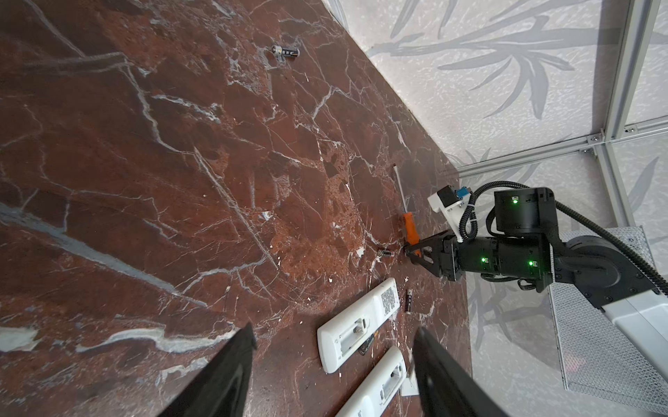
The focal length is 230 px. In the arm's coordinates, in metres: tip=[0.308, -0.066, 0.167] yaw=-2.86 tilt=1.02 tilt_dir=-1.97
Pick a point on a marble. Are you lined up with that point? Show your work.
Marble: pixel (200, 202)
Where the gripper would land if it went straight down: (195, 308)
Offset right in the image ≈ -0.009 m (measured in the arm's xy plane; from this camera angle, the point appears right of the landing spot)
Offset up in the image ≈ 0.086 m
Image right, in the arm's axes = (cos(yaw), sin(yaw)) = (cos(-2.86), sin(-2.86)) = (-0.961, -0.278)
Image up, in the arm's axes = (-sin(yaw), cos(yaw)) = (0.278, -0.961)
Move = offset right · image right + offset up · image up = -0.009 · (-0.961, -0.278) + 0.086 · (0.278, -0.961) = (0.033, -0.080) m
Target = tip + move = (0.308, -0.066) + (0.033, -0.080) = (0.341, -0.146) m
Distance to move = √(0.033² + (-0.080)²) = 0.087 m
Lined up (within 0.02 m)? 0.087 ≥ 0.02, so no
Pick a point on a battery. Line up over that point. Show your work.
Battery: pixel (279, 51)
Where the gripper would land if it went straight down: (195, 308)
Offset right in the image ≈ 0.053 m
Offset up in the image ≈ 0.284 m
Image right, in the arm's axes = (cos(yaw), sin(yaw)) = (cos(-2.86), sin(-2.86)) = (-0.961, -0.278)
Image up, in the arm's axes = (-sin(yaw), cos(yaw)) = (0.278, -0.961)
Move = offset right · image right + offset up · image up = 0.053 · (-0.961, -0.278) + 0.284 · (0.278, -0.961) = (0.028, -0.288) m
Target = tip + move = (0.308, -0.066) + (0.028, -0.288) = (0.336, -0.354) m
Distance to move = √(0.028² + (-0.288)²) = 0.289 m
Lined up to begin with (within 0.02 m)? 0.289 ≥ 0.02, so no
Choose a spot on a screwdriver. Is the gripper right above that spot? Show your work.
Screwdriver: pixel (411, 233)
Where the gripper would land if it went straight down: (195, 308)
Offset right in the image ≈ 0.377 m
Offset up in the image ≈ 0.101 m
Image right, in the arm's axes = (cos(yaw), sin(yaw)) = (cos(-2.86), sin(-2.86)) = (-0.961, -0.278)
Image up, in the arm's axes = (-sin(yaw), cos(yaw)) = (0.278, -0.961)
Move = offset right · image right + offset up · image up = 0.377 · (-0.961, -0.278) + 0.101 · (0.278, -0.961) = (-0.334, -0.202) m
Target = tip + move = (0.308, -0.066) + (-0.334, -0.202) = (-0.026, -0.268) m
Distance to move = √((-0.334)² + (-0.202)²) = 0.390 m
Lined up (within 0.02 m)? 0.390 ≥ 0.02, so no
